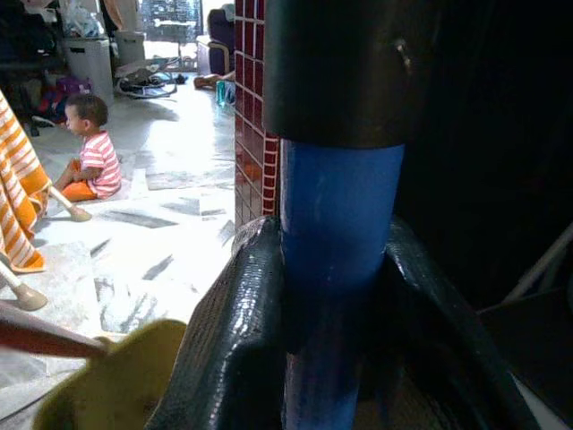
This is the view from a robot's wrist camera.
Prompt: What's the distance between pixel (20, 191) and pixel (153, 268) (m)? Round it. Leave out the unit.
Response: 0.48

Prompt: What depth does the camera see pixel (88, 273) at (m)? Round it. Leave out the unit.
Response: 1.25

Prompt: Estimate the distance that separates pixel (239, 269) and pixel (158, 274). In m, please. Round it. Leave out the unit.
Response: 1.30

Prompt: Compute the depth of pixel (158, 274) in camera coordinates. In m, please. Round it. Leave out the unit.
Response: 1.27

Prompt: Depth to pixel (411, 274), please. In m, please. Round it. Leave out the unit.
Response: 0.06

Prompt: Find the distance between pixel (153, 268) and the camera. In m, please. Round it. Leave out the unit.
Response: 1.30

Prompt: How much deeper does pixel (20, 191) sit in the image than pixel (313, 371) (m)? Round it. Leave out the unit.
Response: 1.08

Prompt: Looking at this photo, what's the depth of pixel (239, 269) (m)? Round it. Leave out the unit.
Response: 0.07

